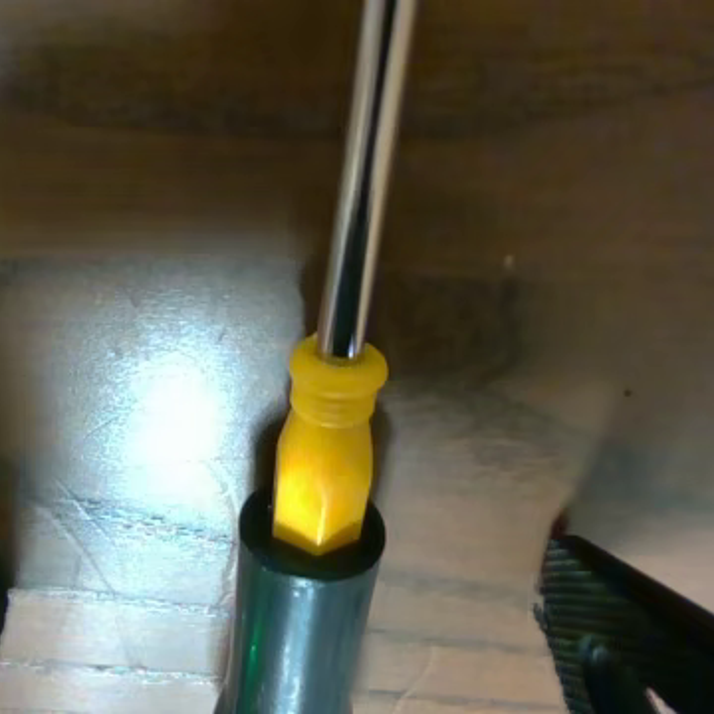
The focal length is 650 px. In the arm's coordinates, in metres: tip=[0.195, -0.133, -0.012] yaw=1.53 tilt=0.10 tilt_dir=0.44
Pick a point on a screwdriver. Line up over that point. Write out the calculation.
Screwdriver: pixel (324, 467)
Spot straight below the gripper: (266, 590)
Gap right in the image ≈ 0.006 m
Gap up in the image ≈ 0.032 m
Image right, in the arm's axes = (cos(yaw), sin(yaw)) = (cos(1.53), sin(1.53)) = (0.041, 0.999)
Image up, in the arm's axes = (-sin(yaw), cos(yaw)) = (-0.999, 0.041)
Move = gap right × image right + gap up × image up = 0.006 × (0.041, 0.999) + 0.032 × (-0.999, 0.041) = (-0.032, 0.007) m
Goal = tip + move = (0.195, -0.133) + (-0.032, 0.007) = (0.163, -0.126) m
Length of the move = √((-0.032)² + 0.007²) = 0.033 m
Lined up before the move (within 0.02 m)? 0.033 ≥ 0.02, so no
